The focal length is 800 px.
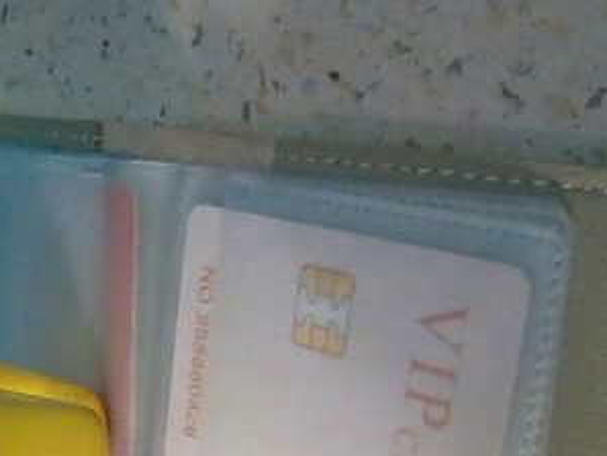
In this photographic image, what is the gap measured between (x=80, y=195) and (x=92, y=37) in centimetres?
3.4

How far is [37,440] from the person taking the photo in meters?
0.107

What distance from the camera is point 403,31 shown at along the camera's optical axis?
0.111m

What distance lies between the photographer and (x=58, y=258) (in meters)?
0.142

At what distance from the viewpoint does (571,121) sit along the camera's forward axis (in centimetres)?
9.7

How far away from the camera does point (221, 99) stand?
13.3cm

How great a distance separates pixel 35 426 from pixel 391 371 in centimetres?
4.9

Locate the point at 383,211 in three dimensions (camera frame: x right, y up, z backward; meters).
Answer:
(0.010, 0.002, -0.103)

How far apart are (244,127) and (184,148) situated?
1.0 centimetres

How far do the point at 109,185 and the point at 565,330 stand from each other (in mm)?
78

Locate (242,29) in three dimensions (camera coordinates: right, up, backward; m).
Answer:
(-0.010, 0.031, -0.130)

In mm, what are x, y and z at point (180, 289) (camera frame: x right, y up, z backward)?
(-19, -10, -123)

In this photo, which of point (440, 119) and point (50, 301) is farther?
point (50, 301)

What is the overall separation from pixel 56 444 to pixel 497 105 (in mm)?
75

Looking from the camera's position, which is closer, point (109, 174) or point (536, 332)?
point (536, 332)

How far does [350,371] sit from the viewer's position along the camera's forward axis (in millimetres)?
105

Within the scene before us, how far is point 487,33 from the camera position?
10.4 centimetres

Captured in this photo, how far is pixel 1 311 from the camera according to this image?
0.507 feet

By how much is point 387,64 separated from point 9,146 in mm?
78

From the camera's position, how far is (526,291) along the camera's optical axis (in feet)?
0.298

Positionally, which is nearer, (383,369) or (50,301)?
(383,369)
